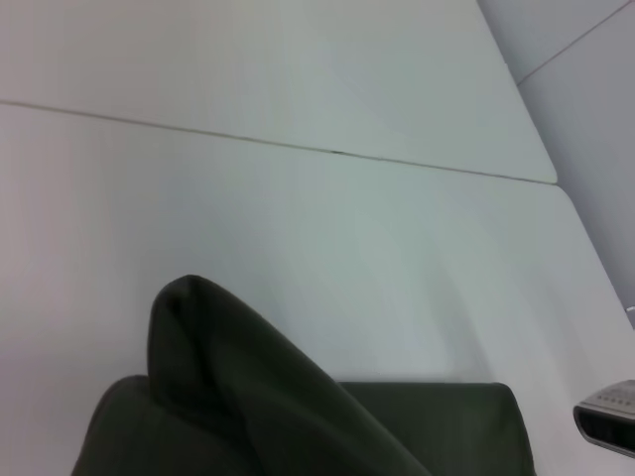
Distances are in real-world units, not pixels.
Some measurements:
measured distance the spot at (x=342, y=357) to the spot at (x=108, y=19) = 12 inches
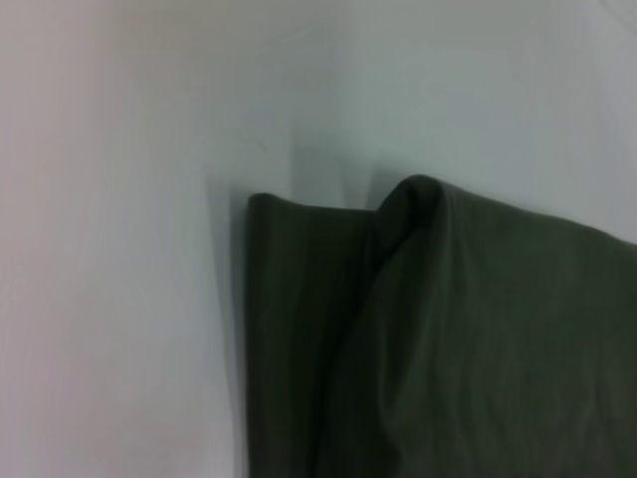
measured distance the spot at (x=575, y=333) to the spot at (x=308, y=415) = 8 inches
